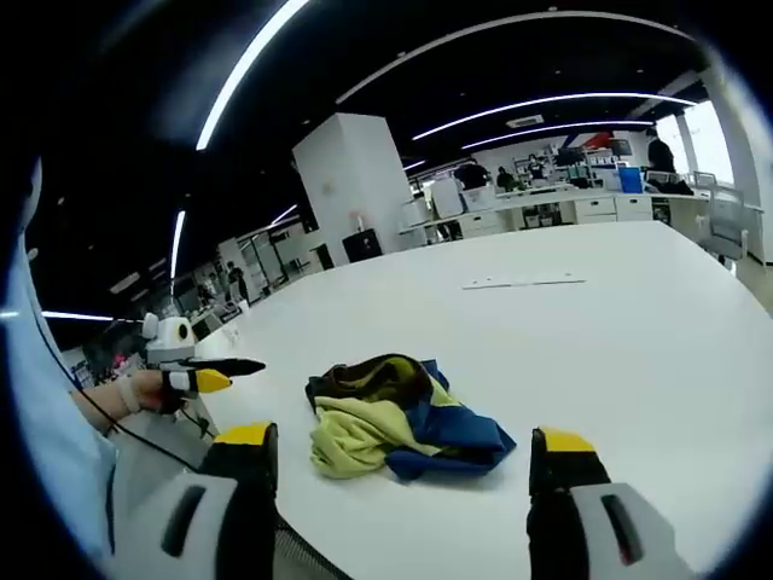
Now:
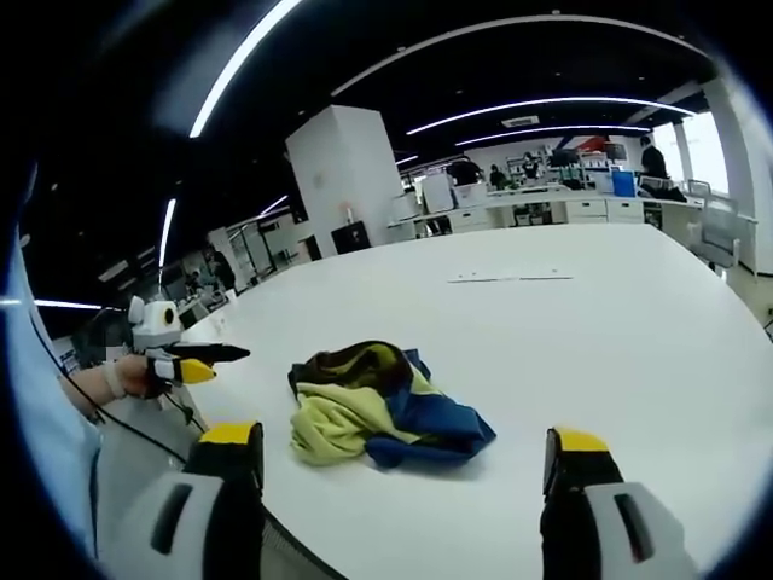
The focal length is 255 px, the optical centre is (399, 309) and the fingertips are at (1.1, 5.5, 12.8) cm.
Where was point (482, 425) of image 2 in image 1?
[502, 436]
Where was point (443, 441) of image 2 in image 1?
[464, 453]
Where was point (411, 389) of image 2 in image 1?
[431, 402]
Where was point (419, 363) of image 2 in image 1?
[438, 374]
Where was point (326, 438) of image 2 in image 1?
[347, 452]
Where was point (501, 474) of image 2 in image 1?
[521, 484]
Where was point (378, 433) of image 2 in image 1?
[399, 446]
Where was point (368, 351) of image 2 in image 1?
[387, 364]
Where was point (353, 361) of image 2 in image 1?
[371, 375]
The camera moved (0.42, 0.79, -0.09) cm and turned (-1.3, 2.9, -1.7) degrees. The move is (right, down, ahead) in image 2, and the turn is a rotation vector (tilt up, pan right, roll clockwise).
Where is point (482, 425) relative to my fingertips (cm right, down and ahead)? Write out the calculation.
In image 1: (502, 436)
Lens distortion: too large to triangulate
Depth by eye ≈ 21.4 cm
Right of the camera ≈ 7.8 cm
Down from the camera ≈ 11.0 cm
Offset = (right, down, depth) − fingertips = (7.8, 11.0, 21.4) − (1.1, 5.5, 12.8) = (6.7, 5.5, 8.6) cm
Is that point where the fingertips would close? no
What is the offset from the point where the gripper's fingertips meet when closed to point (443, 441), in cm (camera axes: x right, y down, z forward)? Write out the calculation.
In image 1: (464, 453)
Lens distortion: too large to triangulate
Depth by eye ≈ 20.4 cm
Right of the camera ≈ 3.9 cm
Down from the camera ≈ 11.8 cm
Offset = (right, down, depth) − fingertips = (3.9, 11.8, 20.4) − (1.1, 5.5, 12.8) = (2.8, 6.3, 7.6) cm
Is that point where the fingertips would close? no
